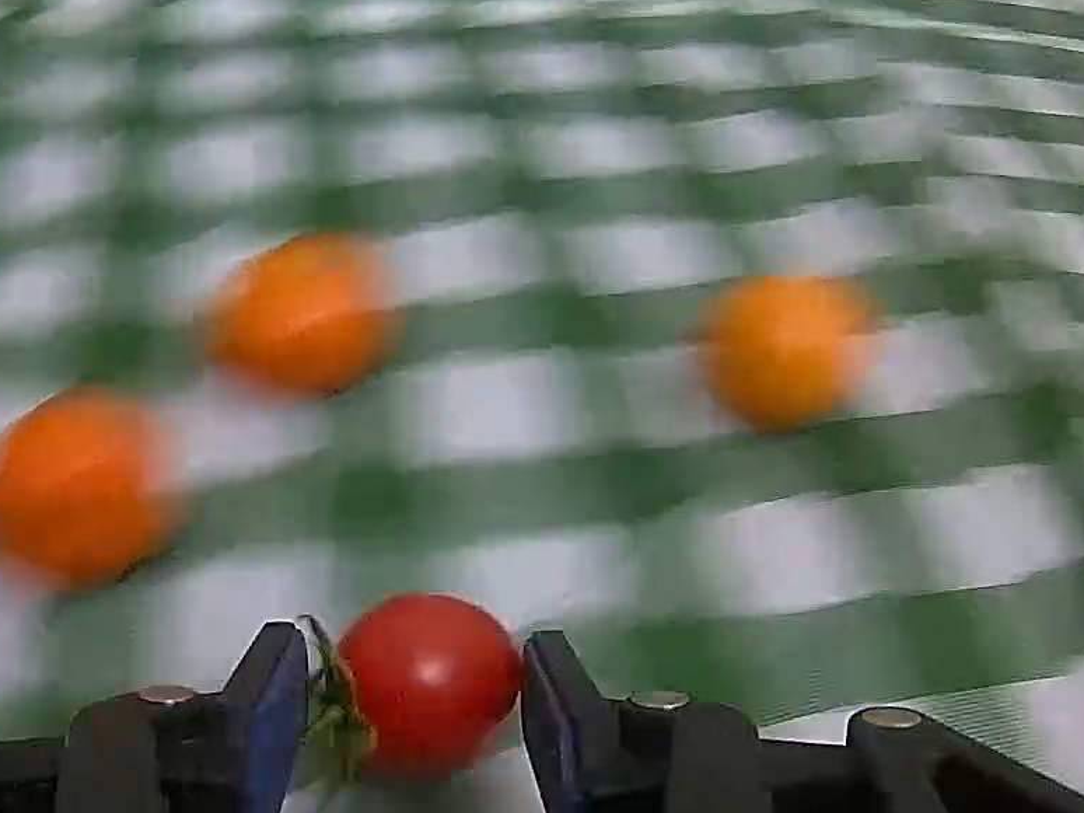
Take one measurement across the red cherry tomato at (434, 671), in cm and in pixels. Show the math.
Real size ≈ 2.4 cm
Edges: (411, 594), (462, 764)
Size in pixels = √((462 - 411)² + (764 - 594)²) = 177 px
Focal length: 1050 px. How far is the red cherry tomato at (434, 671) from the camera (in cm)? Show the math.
Depth = focal length × real size / size in pixels = 1050 × 2.4 / 177 = 14.2 cm
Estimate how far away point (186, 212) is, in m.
0.31
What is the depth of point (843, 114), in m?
0.36
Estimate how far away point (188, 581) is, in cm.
21.4
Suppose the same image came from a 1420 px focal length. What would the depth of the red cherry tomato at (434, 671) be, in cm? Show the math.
Depth = focal length × real size / size in pixels = 1420 × 2.4 / 177 = 19.3 cm
